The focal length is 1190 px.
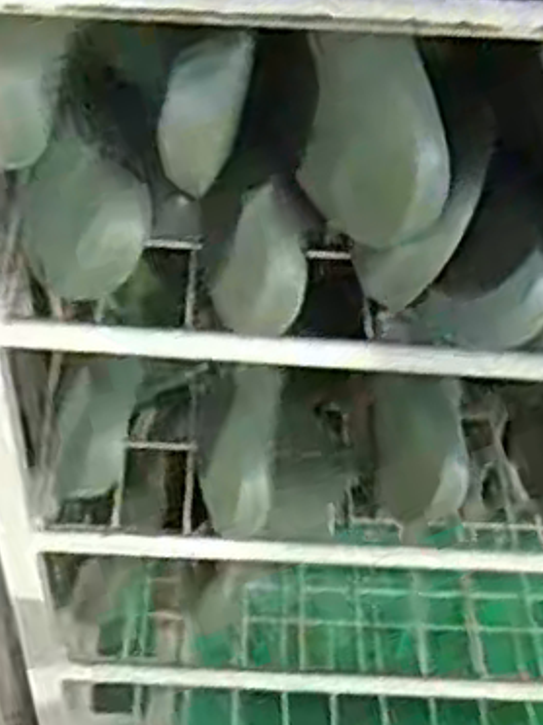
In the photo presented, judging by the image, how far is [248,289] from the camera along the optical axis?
2.169ft

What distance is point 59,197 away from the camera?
0.628m

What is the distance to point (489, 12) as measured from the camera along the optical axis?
1.633 ft

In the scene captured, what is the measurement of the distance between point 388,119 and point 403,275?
88mm

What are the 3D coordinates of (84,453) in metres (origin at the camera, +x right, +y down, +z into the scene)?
(-0.131, 0.063, 0.834)

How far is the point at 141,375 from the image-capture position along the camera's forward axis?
839 mm

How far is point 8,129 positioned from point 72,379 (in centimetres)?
32.1

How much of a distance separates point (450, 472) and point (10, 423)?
12.92 inches

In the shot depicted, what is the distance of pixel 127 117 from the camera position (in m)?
0.674

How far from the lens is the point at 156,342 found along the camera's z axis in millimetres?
676

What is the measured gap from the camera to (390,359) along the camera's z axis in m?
0.681

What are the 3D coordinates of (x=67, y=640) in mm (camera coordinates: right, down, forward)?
(-179, 241, 1047)

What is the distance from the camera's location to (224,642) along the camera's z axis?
44.06 inches

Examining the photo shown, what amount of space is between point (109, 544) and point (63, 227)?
0.320 metres

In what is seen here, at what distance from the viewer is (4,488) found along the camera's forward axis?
782 mm

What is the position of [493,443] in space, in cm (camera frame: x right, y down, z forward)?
(16.0, 5.8, 87.2)
